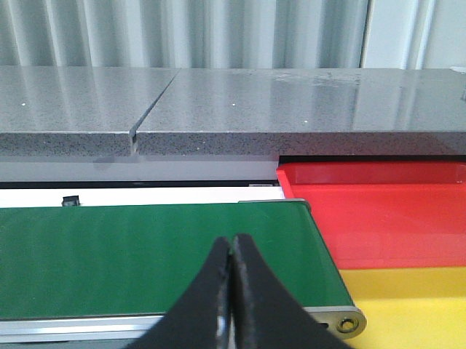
Gripper needs clearance from the red tray @ (394, 214). Right or left? Answer in JSON.
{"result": "left"}

is the yellow tray @ (413, 307) farther than 20 centimeters from the gripper fingertips, measured straight-line? Answer in JSON.
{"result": true}

From the red tray @ (394, 214), which vertical direction in the image leads to the yellow tray @ (413, 307)? Say up or down. Answer in JSON.
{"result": "down"}

